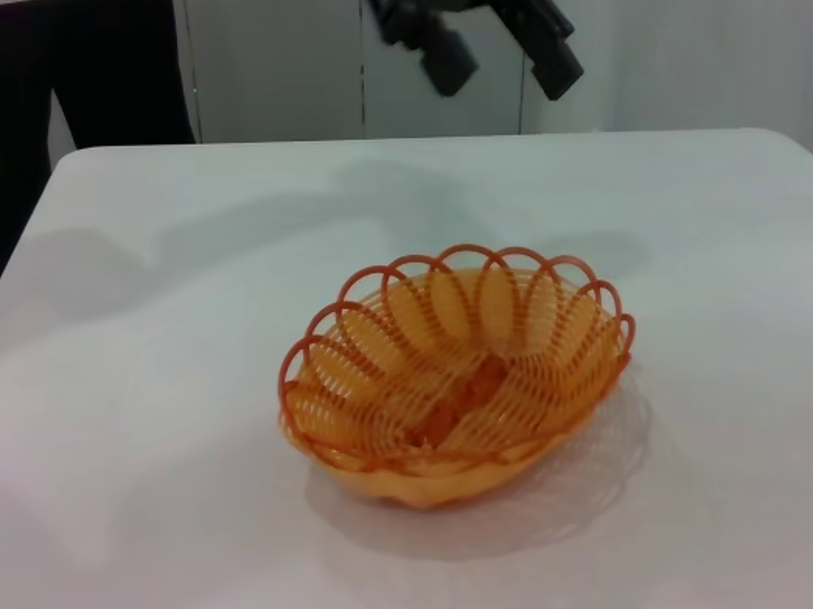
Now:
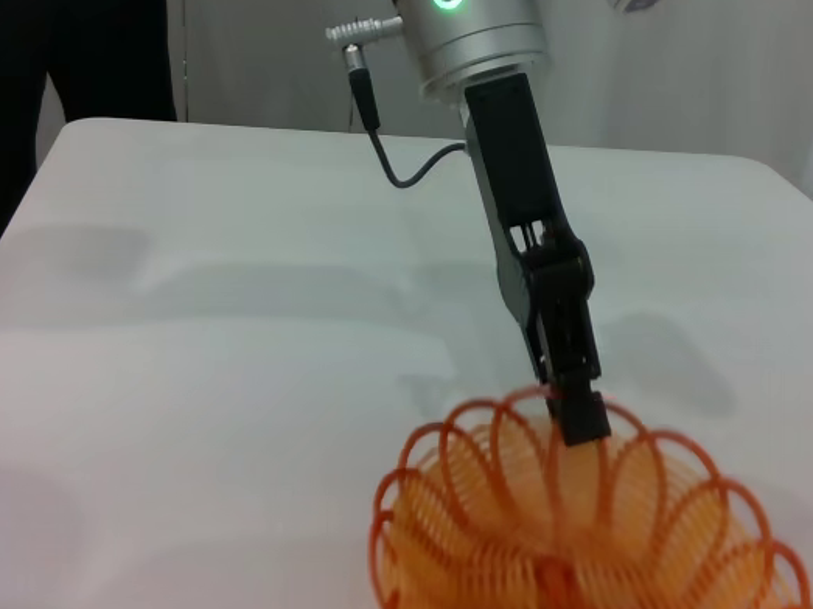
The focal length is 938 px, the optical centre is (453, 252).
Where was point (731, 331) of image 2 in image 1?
[754, 321]
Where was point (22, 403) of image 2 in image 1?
[24, 451]
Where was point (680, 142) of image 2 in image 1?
[694, 121]
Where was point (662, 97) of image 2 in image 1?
[673, 76]
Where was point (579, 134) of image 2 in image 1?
[591, 119]
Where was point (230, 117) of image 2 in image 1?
[241, 126]
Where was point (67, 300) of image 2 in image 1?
[69, 338]
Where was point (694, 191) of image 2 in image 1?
[709, 174]
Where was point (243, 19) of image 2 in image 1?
[245, 27]
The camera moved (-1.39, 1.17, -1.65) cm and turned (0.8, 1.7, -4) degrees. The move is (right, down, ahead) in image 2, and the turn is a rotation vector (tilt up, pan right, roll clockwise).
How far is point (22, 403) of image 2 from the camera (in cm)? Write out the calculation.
In image 1: (24, 451)
Lens distortion: small
With the camera's turn undone = (24, 451) rotated by (-0.8, -1.7, 4) degrees = (-25, 436)
Parallax in x = -25 − 22 = -47 px
Pixels from centre = -25 − 453 = -478 px
Depth = (focal length × move right − pixels from centre × move ahead) ÷ parallax = (938 × (-1.39) − (-478) × (-1.65)) ÷ (-47) = (-1303.82 − 788.7) ÷ (-47) = -2092.52 ÷ (-47) = 44.5 cm
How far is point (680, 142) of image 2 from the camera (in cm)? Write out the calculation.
In image 1: (694, 121)
Lens distortion: small
With the camera's turn undone = (694, 121) rotated by (-0.8, -1.7, 4) degrees = (672, 151)
Parallax in y = 151 − 142 = 9 px, too small to triangulate
Depth by eye ≈ 108.9 cm
